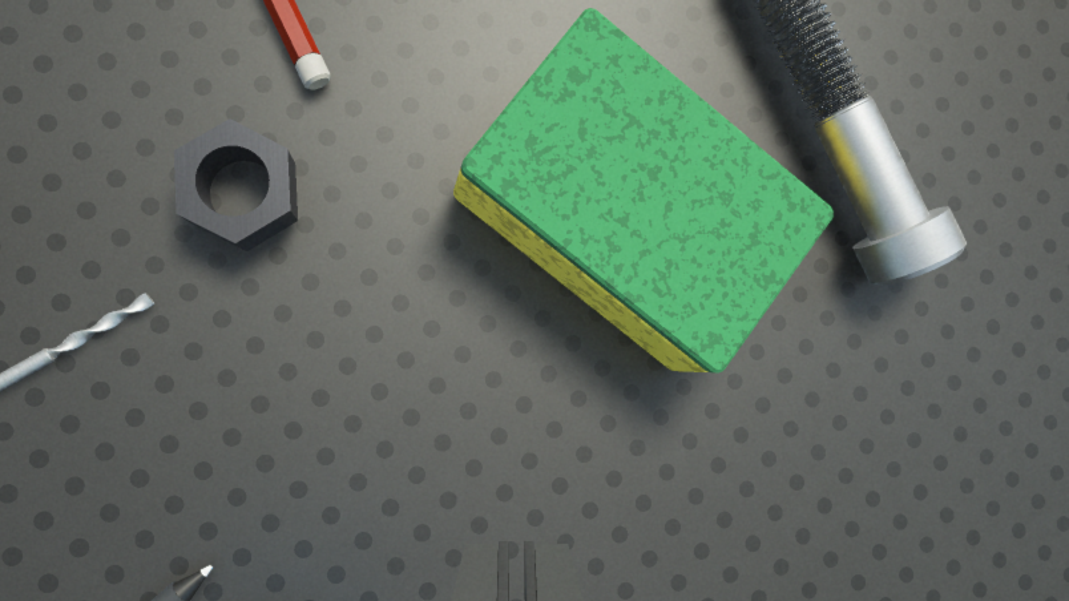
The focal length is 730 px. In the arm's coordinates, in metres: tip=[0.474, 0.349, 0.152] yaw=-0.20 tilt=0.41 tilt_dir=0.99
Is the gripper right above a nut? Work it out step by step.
Nut: at (222, 153)
Spot straight below the gripper: (456, 460)
Offset right in the image ≈ -0.070 m
Offset up in the image ≈ 0.095 m
Image right, in the arm's axes = (cos(yaw), sin(yaw)) = (cos(-0.20), sin(-0.20)) = (0.980, -0.199)
Image up, in the arm's axes = (-sin(yaw), cos(yaw)) = (0.199, 0.980)
Move = offset right × image right + offset up × image up = -0.070 × (0.980, -0.199) + 0.095 × (0.199, 0.980) = (-0.050, 0.107) m
Goal = tip + move = (0.474, 0.349) + (-0.050, 0.107) = (0.424, 0.456) m
Distance to move = √((-0.050)² + 0.107²) = 0.118 m
Lined up (within 0.02 m)? 0.118 ≥ 0.02, so no
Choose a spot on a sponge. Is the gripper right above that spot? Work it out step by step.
Sponge: at (641, 198)
Spot straight below the gripper: (456, 460)
Offset right in the image ≈ 0.052 m
Offset up in the image ≈ 0.078 m
Image right, in the arm's axes = (cos(yaw), sin(yaw)) = (cos(-0.20), sin(-0.20)) = (0.980, -0.199)
Image up, in the arm's axes = (-sin(yaw), cos(yaw)) = (0.199, 0.980)
Move = offset right × image right + offset up × image up = 0.052 × (0.980, -0.199) + 0.078 × (0.199, 0.980) = (0.066, 0.066) m
Goal = tip + move = (0.474, 0.349) + (0.066, 0.066) = (0.540, 0.415) m
Distance to move = √(0.066² + 0.066²) = 0.093 m
Lined up (within 0.02 m)? 0.093 ≥ 0.02, so no
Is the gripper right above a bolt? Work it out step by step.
Bolt: at (860, 149)
Spot straight below the gripper: (456, 460)
Offset right in the image ≈ 0.131 m
Offset up in the image ≈ 0.099 m
Image right, in the arm's axes = (cos(yaw), sin(yaw)) = (cos(-0.20), sin(-0.20)) = (0.980, -0.199)
Image up, in the arm's axes = (-sin(yaw), cos(yaw)) = (0.199, 0.980)
Move = offset right × image right + offset up × image up = 0.131 × (0.980, -0.199) + 0.099 × (0.199, 0.980) = (0.148, 0.071) m
Goal = tip + move = (0.474, 0.349) + (0.148, 0.071) = (0.622, 0.420) m
Distance to move = √(0.148² + 0.071²) = 0.164 m
Lined up (within 0.02 m)? 0.164 ≥ 0.02, so no
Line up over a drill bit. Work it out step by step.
Drill bit: at (52, 354)
Spot straight below the gripper: (456, 460)
Offset right in the image ≈ -0.119 m
Offset up in the image ≈ 0.035 m
Image right, in the arm's axes = (cos(yaw), sin(yaw)) = (cos(-0.20), sin(-0.20)) = (0.980, -0.199)
Image up, in the arm's axes = (-sin(yaw), cos(yaw)) = (0.199, 0.980)
Move = offset right × image right + offset up × image up = -0.119 × (0.980, -0.199) + 0.035 × (0.199, 0.980) = (-0.110, 0.058) m
Goal = tip + move = (0.474, 0.349) + (-0.110, 0.058) = (0.364, 0.407) m
Distance to move = √((-0.110)² + 0.058²) = 0.124 m
Lined up before the move (within 0.02 m)? 0.124 ≥ 0.02, so no
